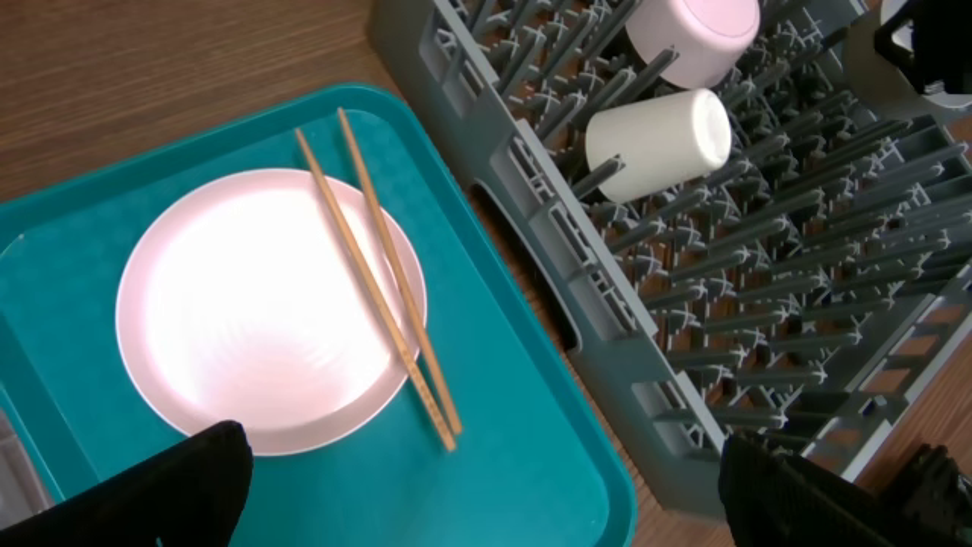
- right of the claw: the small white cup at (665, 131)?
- Yep
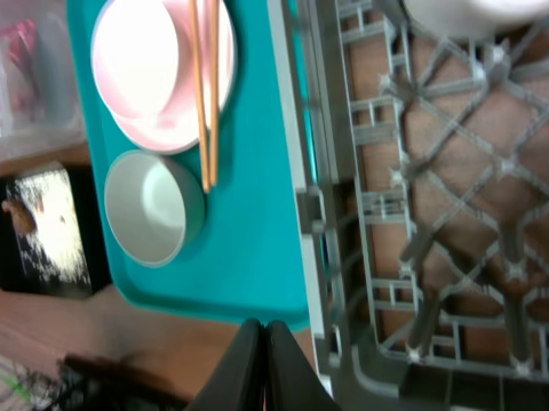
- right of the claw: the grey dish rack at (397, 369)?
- Yep
